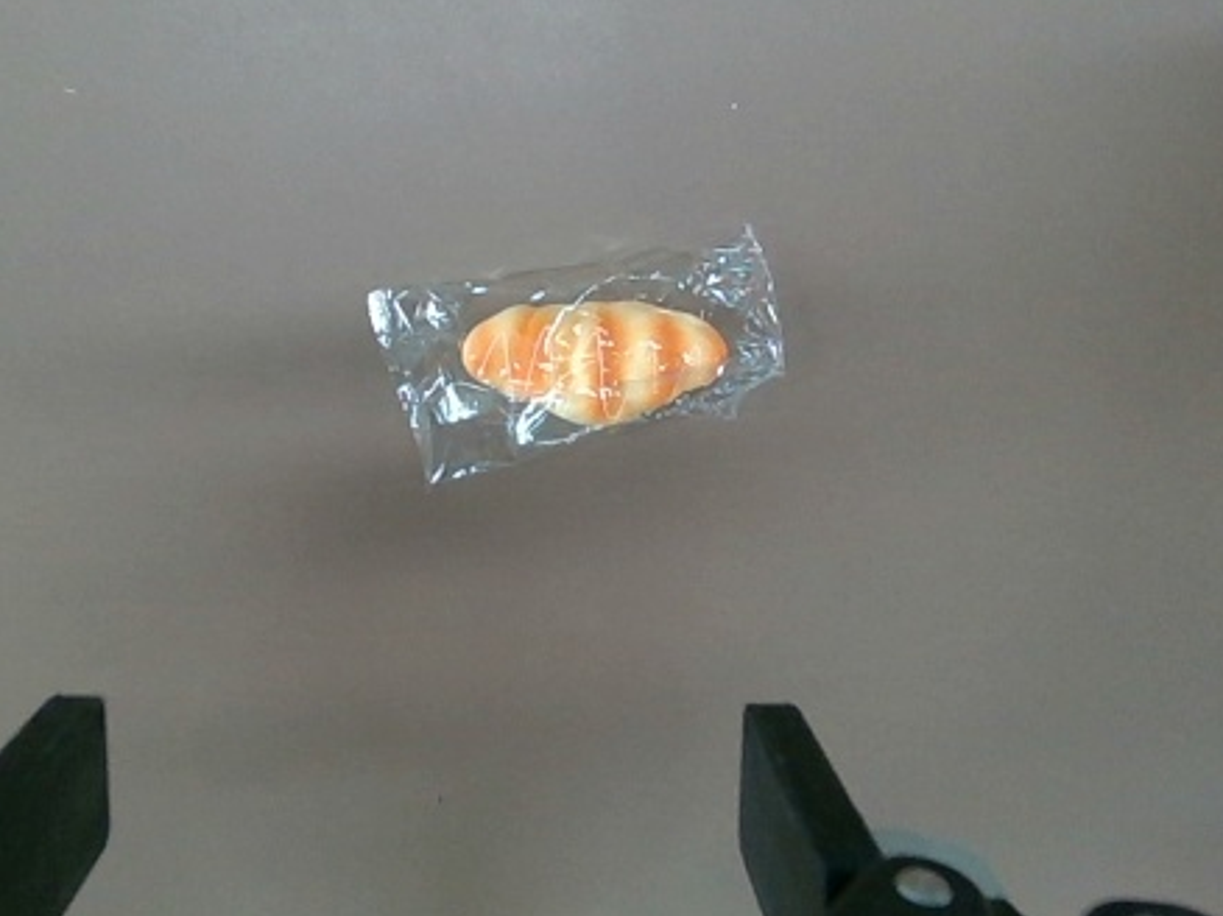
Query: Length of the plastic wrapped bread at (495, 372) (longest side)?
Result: 0.205 m.
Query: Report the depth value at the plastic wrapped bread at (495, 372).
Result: 0.577 m.
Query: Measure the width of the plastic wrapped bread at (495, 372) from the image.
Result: 0.092 m.
